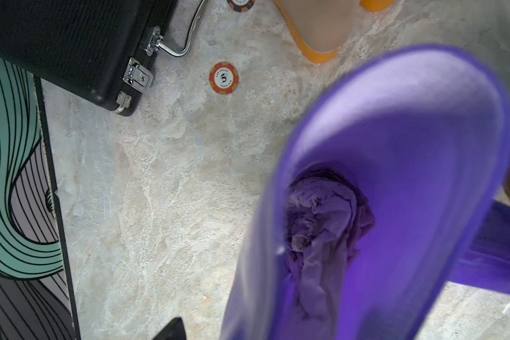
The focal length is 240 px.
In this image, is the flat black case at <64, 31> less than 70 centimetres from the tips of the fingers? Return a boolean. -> true
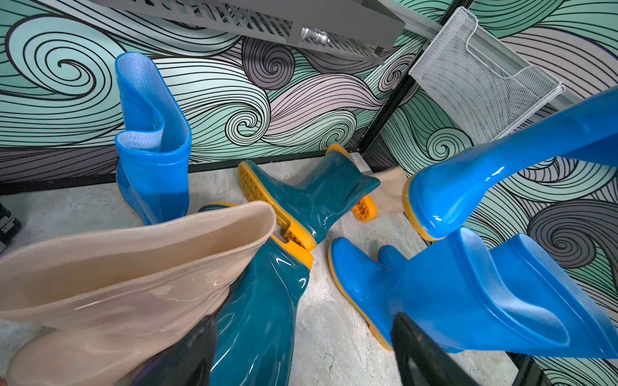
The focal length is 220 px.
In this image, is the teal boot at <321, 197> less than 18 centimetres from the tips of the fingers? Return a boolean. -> false
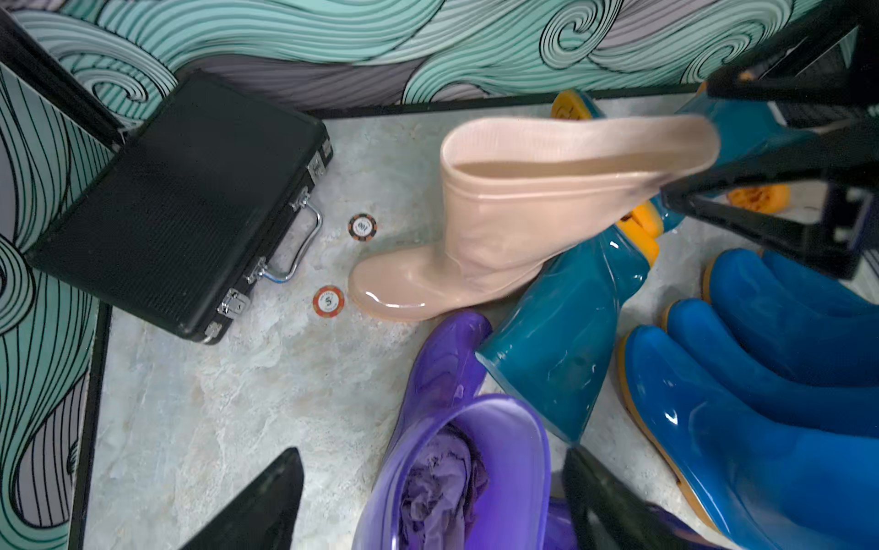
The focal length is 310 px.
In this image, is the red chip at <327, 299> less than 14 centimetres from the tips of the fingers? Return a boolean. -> false
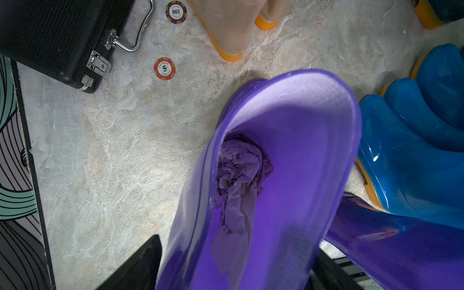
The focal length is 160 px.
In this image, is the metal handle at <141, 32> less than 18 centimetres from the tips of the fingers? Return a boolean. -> false
